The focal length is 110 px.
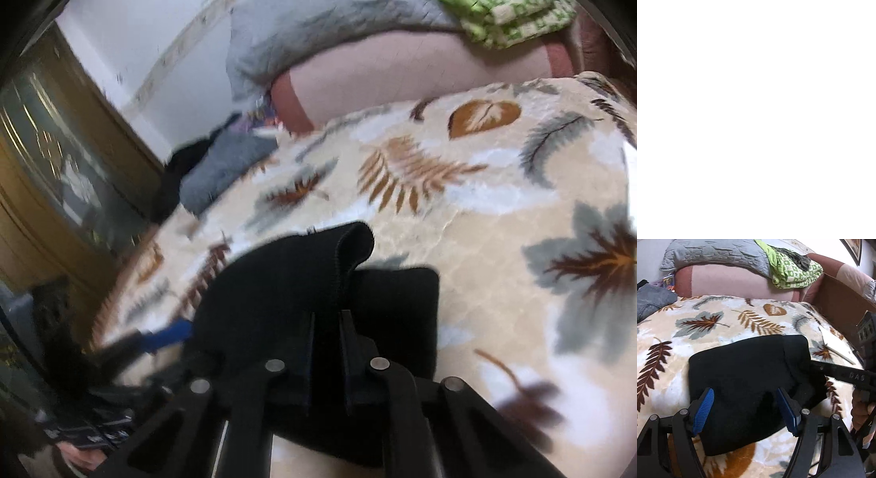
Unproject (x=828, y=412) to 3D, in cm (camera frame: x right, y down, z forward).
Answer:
(15.7, 11.3, 18.6)

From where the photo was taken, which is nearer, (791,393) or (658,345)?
(791,393)

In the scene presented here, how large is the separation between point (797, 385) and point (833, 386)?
0.173 meters

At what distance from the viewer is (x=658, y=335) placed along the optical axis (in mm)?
198

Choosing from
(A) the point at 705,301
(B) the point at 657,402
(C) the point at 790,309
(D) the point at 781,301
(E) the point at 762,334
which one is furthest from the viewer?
(D) the point at 781,301

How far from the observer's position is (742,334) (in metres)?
0.281

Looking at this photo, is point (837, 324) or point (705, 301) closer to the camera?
point (705, 301)

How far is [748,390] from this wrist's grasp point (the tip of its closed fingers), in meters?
0.013

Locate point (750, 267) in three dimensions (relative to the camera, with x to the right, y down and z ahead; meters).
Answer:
(-0.017, -0.486, 0.466)

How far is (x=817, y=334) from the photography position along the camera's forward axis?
421 mm

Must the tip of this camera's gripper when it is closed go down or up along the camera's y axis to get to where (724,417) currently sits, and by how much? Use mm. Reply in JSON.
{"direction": "down", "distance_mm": 36}

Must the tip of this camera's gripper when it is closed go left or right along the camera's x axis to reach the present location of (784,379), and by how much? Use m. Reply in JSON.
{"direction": "right", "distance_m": 0.055}

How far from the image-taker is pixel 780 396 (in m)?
0.105

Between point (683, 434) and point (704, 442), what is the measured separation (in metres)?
0.079

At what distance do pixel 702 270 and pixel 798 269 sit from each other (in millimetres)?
545

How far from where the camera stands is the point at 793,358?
0.171 metres

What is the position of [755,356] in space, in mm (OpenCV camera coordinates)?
(-2, -4, 167)

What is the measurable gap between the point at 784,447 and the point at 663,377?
22.8 cm

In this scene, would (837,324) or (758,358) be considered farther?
(837,324)

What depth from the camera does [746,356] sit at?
6.54 inches

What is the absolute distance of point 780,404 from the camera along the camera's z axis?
102mm

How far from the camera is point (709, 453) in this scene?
0.306 feet

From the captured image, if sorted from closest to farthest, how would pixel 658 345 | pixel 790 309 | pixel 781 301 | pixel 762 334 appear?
pixel 658 345 → pixel 762 334 → pixel 790 309 → pixel 781 301

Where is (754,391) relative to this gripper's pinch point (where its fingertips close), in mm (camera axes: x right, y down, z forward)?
(12, 7, 12)

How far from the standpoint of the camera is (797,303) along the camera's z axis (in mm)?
690

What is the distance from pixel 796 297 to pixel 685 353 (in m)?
0.806

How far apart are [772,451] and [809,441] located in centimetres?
11.1
